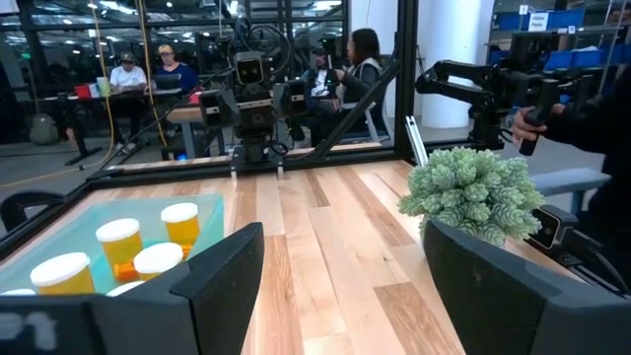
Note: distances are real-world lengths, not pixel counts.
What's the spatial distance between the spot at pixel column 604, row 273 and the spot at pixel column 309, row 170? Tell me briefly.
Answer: About 55.4 cm, straight-line.
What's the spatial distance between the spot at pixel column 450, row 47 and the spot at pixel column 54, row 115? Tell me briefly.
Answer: About 484.1 cm, straight-line.
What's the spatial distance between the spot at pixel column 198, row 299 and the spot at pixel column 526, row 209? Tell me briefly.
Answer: About 35.7 cm, straight-line.
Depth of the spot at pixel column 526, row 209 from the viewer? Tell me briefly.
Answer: Approximately 32.8 cm.
